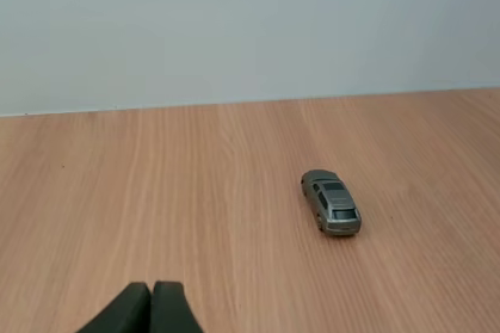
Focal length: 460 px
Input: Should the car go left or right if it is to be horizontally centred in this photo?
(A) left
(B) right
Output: A
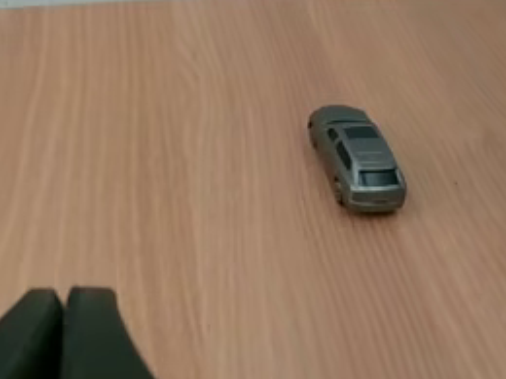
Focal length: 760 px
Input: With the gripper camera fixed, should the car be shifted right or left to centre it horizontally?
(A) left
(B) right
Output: A
